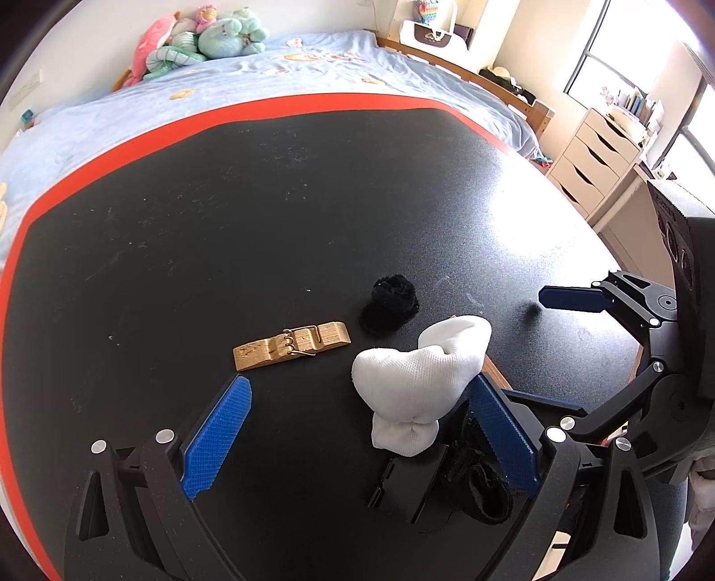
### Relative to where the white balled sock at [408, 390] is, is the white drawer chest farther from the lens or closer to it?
farther

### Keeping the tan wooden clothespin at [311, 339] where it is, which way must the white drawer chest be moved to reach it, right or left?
left

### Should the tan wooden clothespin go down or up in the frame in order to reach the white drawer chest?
up

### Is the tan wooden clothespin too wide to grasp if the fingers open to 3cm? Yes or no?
no

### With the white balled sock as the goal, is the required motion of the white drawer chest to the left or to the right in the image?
left

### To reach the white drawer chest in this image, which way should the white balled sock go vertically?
up

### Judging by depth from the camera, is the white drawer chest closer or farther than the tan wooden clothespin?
farther

